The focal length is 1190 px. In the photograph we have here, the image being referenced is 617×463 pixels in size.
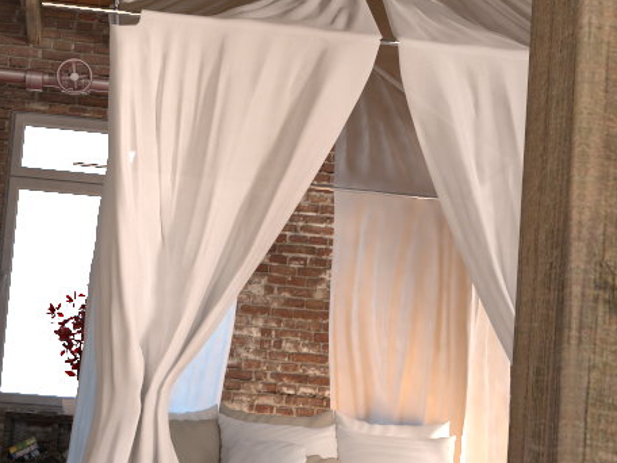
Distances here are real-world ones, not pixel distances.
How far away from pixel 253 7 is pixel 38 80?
3002 mm

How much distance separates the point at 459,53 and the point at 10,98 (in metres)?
4.03

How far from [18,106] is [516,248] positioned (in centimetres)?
423

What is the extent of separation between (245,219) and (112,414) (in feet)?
2.49

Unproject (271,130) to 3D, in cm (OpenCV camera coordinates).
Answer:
(-12, -32, 389)

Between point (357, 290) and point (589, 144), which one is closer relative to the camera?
point (589, 144)

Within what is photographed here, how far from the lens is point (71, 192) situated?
7.34 m

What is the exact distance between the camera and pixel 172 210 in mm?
3821

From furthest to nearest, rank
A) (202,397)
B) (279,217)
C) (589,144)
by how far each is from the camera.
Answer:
1. (202,397)
2. (279,217)
3. (589,144)

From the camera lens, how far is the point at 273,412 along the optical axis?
7.21 meters

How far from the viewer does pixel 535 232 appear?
2.34 metres

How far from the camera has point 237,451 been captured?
18.0ft

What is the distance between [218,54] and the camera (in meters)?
3.87

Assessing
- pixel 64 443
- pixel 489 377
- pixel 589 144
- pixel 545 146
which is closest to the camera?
pixel 589 144

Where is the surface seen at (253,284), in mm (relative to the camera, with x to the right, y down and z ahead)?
(-336, 331, 7325)

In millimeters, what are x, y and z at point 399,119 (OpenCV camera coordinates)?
(430, -525, 5761)

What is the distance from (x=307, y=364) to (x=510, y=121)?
3580 mm

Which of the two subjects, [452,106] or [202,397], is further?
[202,397]

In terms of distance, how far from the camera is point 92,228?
7.33 m

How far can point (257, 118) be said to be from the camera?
12.7 feet

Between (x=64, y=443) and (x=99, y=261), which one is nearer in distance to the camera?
(x=99, y=261)

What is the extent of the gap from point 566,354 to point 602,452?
0.61ft

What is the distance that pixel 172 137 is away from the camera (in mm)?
3849
